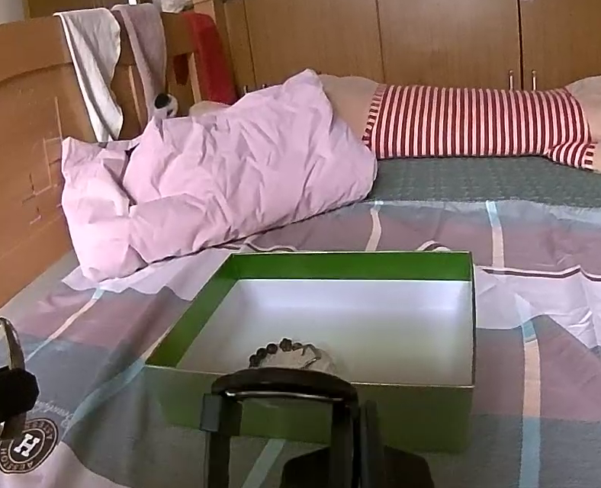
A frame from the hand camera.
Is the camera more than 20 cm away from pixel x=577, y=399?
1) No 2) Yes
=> 2)
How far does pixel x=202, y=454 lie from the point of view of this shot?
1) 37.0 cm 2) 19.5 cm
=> 1)
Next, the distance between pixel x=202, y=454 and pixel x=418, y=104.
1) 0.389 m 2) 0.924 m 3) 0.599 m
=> 2)
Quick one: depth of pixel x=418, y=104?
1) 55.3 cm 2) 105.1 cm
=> 2)
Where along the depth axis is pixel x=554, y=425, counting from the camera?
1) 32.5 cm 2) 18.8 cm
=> 1)
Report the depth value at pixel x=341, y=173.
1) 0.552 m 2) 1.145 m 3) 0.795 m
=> 3)
